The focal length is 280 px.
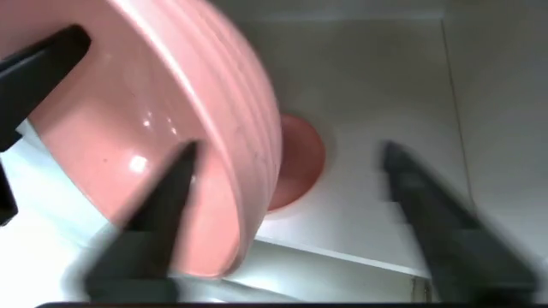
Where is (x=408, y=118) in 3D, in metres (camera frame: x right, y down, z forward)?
(0.175, -0.050, 0.360)

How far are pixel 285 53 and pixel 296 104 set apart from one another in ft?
0.436

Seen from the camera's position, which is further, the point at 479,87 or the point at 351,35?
the point at 351,35

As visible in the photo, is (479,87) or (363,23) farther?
(363,23)

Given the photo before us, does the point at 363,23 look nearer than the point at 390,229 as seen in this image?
No

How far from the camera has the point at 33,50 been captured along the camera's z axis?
11.4 centimetres

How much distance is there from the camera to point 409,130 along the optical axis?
0.349 m

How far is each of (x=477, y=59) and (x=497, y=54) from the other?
0.139 feet

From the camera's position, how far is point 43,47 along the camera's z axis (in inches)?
4.57

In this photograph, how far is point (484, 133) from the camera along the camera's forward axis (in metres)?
0.315

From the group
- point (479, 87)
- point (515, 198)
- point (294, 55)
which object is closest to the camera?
point (515, 198)

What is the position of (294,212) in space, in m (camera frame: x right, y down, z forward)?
(0.023, 0.063, 0.314)

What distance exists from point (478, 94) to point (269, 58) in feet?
1.025

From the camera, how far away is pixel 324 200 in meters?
0.316

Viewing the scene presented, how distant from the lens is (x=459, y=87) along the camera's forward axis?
37.3cm

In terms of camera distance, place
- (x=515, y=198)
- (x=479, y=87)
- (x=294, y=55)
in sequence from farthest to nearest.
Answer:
(x=294, y=55)
(x=479, y=87)
(x=515, y=198)

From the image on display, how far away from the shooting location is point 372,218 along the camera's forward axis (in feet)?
0.966

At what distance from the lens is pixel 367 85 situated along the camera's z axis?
408 mm

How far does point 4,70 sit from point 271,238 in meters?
0.252

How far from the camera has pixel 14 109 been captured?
11.8cm

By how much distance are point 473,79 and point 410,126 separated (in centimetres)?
10.9

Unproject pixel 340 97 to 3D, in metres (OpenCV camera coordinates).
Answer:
(0.097, -0.086, 0.404)
